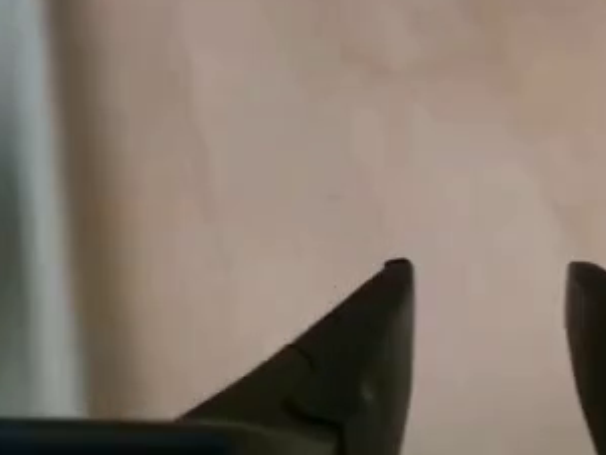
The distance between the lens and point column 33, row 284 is 219 millimetres.
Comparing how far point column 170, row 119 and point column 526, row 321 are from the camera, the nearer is point column 526, row 321.
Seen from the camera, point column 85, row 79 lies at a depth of 241 millimetres.
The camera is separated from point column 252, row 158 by 216 millimetres.
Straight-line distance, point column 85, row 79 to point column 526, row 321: 171 millimetres.
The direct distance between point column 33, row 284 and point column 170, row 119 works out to 67 millimetres.
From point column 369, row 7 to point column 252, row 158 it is 66 millimetres.
